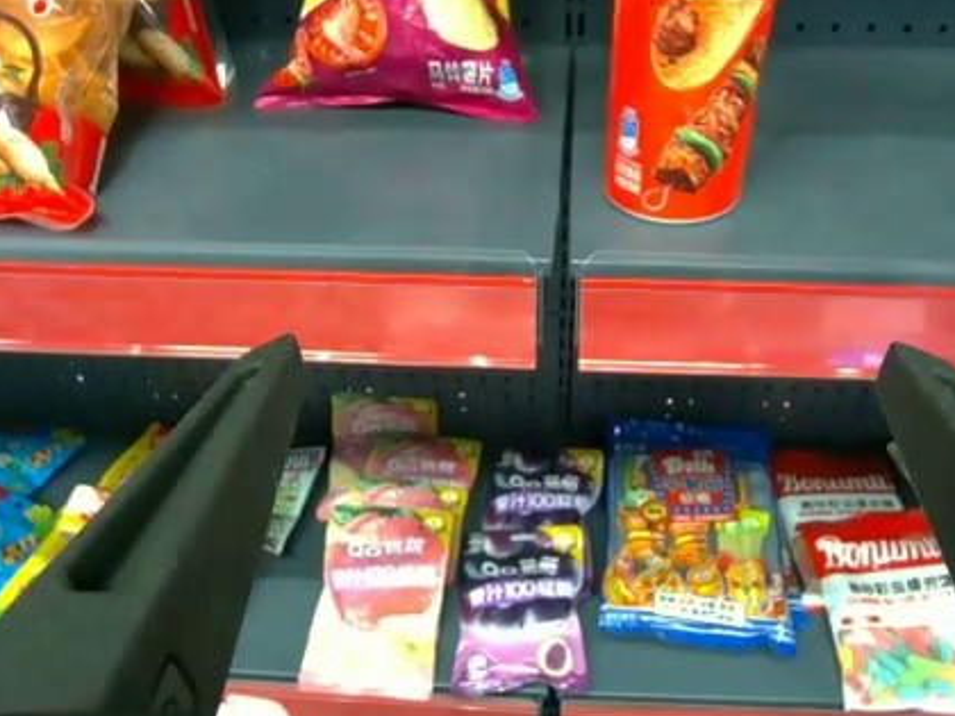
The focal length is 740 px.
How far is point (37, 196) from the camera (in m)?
0.334
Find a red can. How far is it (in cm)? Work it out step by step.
Pixel: (690, 92)
Edge pixels: (610, 93), (756, 102)
Apparent size = sqrt((756 - 610)**2 + (102 - 93)**2) = 146 px
Physical size ~ 6.2 cm
Depth = focal length * physical size / apparent size = 740 * 6.2 / 146 = 31.4 cm
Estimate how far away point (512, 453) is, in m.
0.754
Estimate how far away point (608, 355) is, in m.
0.312
